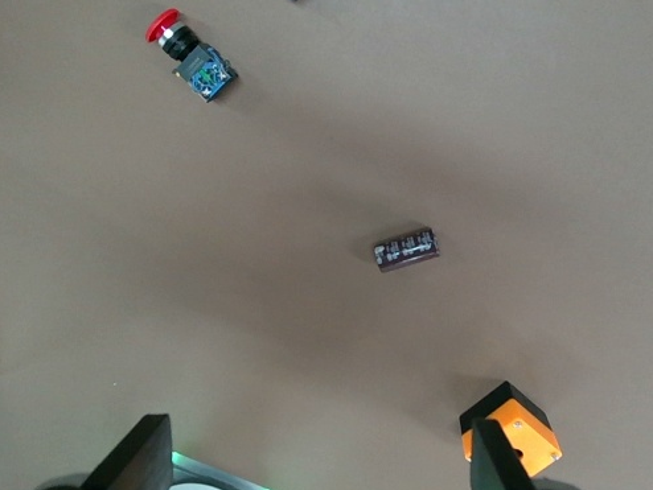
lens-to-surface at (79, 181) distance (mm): 545
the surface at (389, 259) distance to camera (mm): 506
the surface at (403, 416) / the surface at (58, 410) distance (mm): 436
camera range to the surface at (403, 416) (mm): 606
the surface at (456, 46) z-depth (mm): 448
